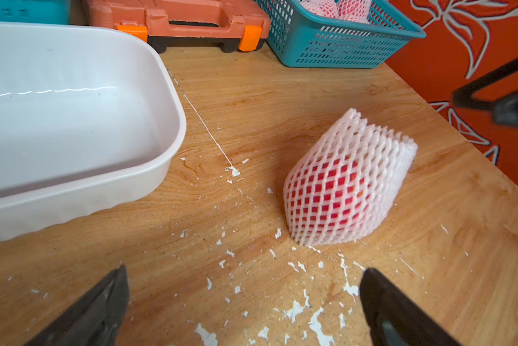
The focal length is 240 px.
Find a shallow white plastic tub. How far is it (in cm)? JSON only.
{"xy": [47, 119], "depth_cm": 22.5}
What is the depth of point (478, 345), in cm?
23.3
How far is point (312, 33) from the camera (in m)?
0.364
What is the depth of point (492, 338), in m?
0.243
